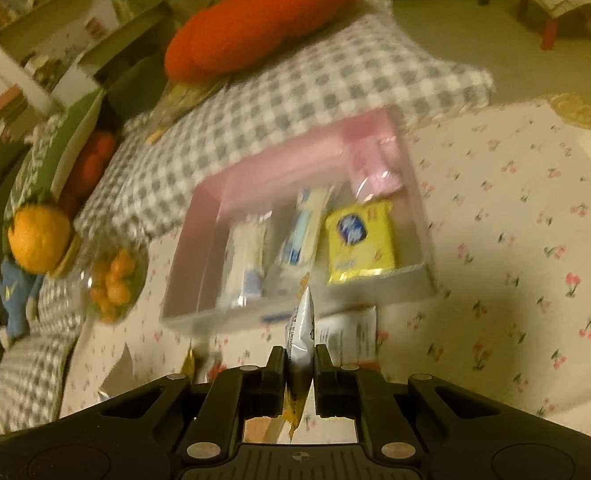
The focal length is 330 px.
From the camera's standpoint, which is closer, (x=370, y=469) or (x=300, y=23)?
(x=370, y=469)

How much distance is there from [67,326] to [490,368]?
0.620 m

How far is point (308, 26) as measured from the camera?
1.332ft

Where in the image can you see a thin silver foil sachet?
[301, 327]

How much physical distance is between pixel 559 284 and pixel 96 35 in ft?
7.809

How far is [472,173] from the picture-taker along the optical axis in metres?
0.264

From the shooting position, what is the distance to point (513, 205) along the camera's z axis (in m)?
0.226

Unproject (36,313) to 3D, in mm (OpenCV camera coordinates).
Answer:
(-590, 147, 568)

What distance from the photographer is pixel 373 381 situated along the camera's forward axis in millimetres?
84

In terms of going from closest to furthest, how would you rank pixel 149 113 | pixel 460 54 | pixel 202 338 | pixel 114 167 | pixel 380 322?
pixel 380 322, pixel 202 338, pixel 114 167, pixel 149 113, pixel 460 54

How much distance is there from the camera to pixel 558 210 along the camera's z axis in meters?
0.202

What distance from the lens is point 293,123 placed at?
368 millimetres

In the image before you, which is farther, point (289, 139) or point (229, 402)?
point (289, 139)

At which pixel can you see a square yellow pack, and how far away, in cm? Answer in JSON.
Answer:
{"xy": [361, 243], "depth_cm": 25.3}

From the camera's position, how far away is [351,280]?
8.44 inches

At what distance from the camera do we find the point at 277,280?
292mm

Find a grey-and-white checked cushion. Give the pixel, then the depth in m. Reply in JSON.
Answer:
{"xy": [301, 96], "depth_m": 0.365}

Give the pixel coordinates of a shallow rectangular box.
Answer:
(417,216)

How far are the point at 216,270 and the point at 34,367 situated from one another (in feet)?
1.388

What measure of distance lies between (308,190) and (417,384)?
259mm

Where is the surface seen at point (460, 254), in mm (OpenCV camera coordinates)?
(125, 9, 230)
